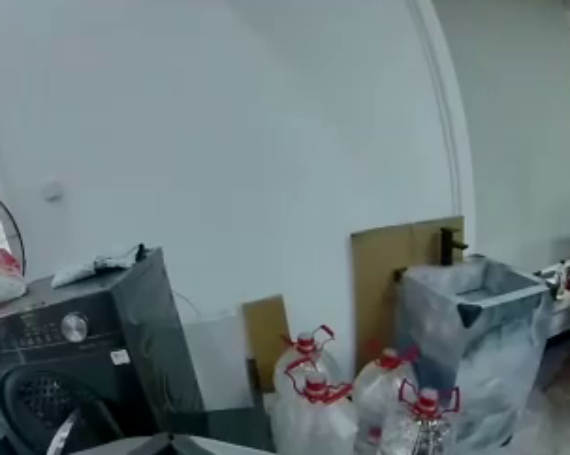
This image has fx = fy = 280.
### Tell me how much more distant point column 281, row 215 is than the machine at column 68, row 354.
Something like 0.828 meters.

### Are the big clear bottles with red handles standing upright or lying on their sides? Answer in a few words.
Standing upright

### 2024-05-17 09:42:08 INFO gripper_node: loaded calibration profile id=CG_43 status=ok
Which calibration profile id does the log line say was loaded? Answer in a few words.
CG_43

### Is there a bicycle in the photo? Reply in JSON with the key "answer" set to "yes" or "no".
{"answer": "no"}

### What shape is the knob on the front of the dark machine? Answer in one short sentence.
The knob is round.

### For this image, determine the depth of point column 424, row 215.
About 1.402 meters from the camera.

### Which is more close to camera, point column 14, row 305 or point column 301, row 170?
point column 14, row 305

